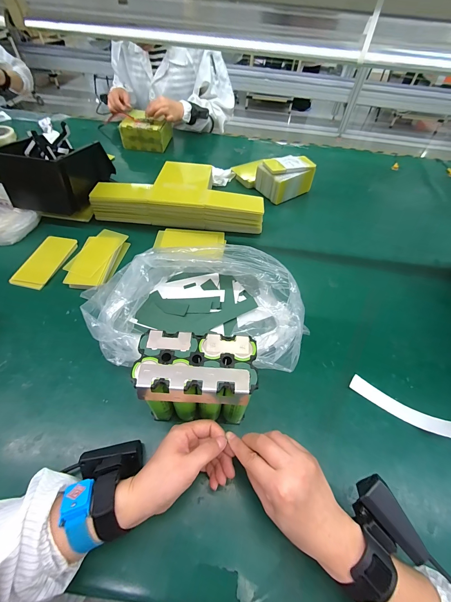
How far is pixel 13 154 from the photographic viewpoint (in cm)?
55.1

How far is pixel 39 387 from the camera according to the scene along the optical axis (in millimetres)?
398

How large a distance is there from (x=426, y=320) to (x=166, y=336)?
1.699ft

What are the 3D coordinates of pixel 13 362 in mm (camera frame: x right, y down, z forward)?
(-344, 99, 417)

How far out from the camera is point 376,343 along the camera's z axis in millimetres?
477

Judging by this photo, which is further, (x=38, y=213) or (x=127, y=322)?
(x=38, y=213)

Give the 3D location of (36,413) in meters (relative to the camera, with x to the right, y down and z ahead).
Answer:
(-0.274, 0.163, 0.373)

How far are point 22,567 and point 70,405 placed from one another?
0.597 feet

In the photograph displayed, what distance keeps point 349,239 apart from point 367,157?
1.605 ft

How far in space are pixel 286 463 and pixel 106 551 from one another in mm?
223

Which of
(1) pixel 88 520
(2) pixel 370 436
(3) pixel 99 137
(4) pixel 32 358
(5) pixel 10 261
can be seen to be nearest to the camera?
(1) pixel 88 520

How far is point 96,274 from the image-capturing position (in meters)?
0.519

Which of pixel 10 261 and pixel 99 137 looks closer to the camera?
pixel 10 261

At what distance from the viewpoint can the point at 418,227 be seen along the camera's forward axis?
0.680m

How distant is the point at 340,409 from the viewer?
401 mm

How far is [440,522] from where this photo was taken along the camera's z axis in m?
0.325

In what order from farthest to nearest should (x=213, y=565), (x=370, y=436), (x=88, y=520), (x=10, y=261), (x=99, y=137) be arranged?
(x=99, y=137)
(x=10, y=261)
(x=370, y=436)
(x=213, y=565)
(x=88, y=520)

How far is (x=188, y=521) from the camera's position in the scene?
1.021ft

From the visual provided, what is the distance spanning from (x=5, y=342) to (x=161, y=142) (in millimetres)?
752

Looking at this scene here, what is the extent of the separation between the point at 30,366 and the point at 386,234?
0.822 m

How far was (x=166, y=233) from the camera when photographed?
604 mm

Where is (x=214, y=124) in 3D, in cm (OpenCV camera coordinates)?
(-4.2, -66.3, 96.8)

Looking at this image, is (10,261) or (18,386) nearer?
(18,386)
